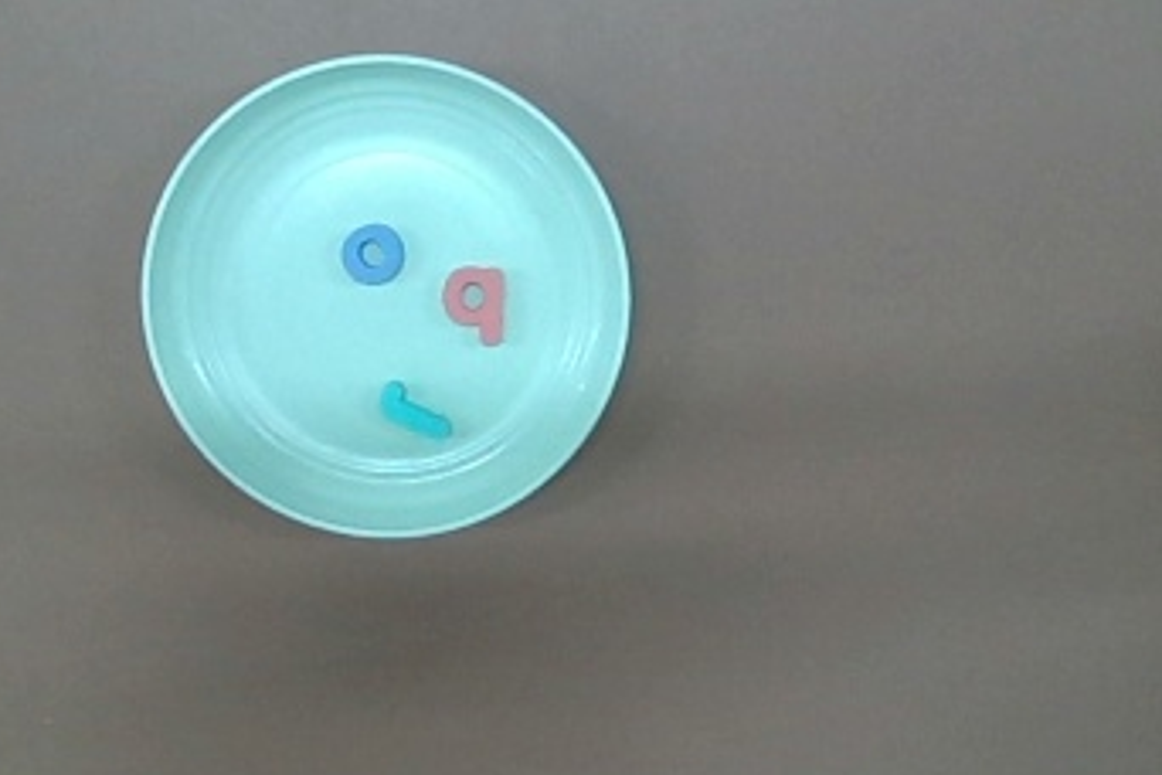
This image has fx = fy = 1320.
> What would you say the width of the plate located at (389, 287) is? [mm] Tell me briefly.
195 mm
